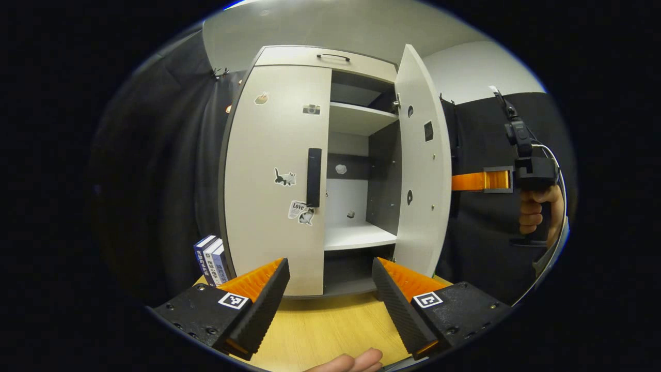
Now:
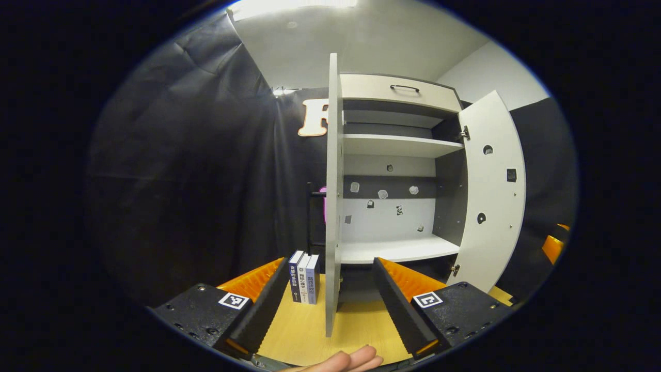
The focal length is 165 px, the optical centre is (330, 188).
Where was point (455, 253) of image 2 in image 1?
[391, 243]
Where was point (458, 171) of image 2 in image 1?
[391, 147]
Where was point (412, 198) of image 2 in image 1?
[341, 179]
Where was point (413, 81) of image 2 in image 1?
[347, 52]
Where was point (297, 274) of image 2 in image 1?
[205, 260]
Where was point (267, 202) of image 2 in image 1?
[188, 184]
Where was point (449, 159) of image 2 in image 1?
[382, 135]
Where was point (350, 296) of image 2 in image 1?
hidden
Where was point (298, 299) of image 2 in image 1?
hidden
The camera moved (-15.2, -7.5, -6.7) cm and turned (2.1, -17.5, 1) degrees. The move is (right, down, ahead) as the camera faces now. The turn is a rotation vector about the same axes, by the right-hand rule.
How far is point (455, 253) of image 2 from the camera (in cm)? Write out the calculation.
Same point in image 1: (391, 243)
Lens distortion: too large to triangulate
Depth ≈ 44.6 cm
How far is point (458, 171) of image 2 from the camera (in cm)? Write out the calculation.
Same point in image 1: (391, 147)
Lens distortion: too large to triangulate
Depth ≈ 50.5 cm
